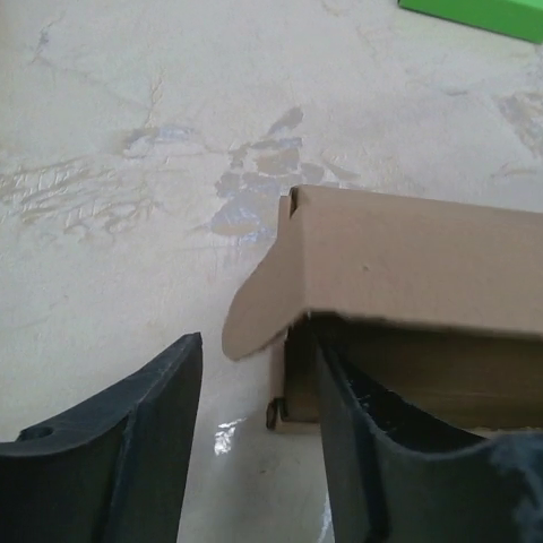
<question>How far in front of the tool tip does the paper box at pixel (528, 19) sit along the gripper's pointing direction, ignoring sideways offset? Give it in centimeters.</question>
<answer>31.0cm in the pointing direction.</answer>
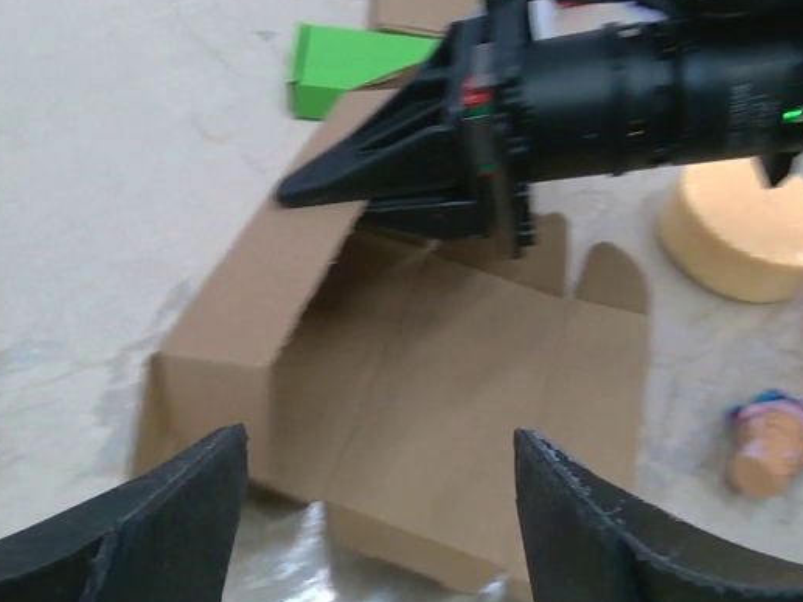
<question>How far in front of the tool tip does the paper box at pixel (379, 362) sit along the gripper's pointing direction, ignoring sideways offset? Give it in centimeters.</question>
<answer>12.9cm in the pointing direction.</answer>
